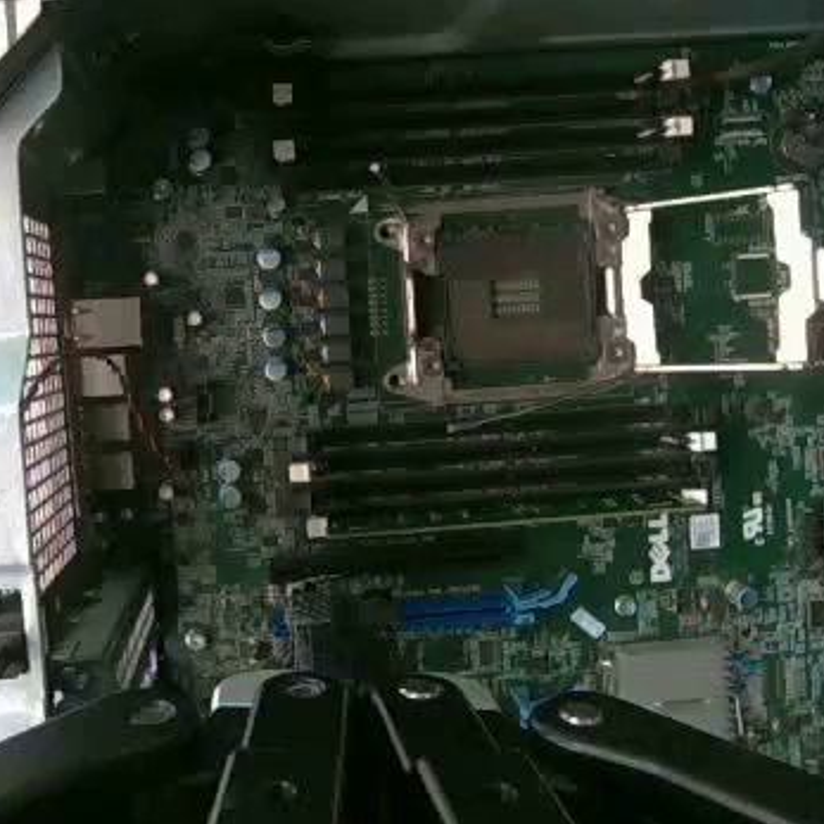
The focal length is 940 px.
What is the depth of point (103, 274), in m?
0.35
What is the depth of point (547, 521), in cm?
34.7
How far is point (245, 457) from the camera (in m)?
0.35
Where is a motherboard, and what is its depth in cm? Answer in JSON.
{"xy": [478, 359], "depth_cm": 35.1}
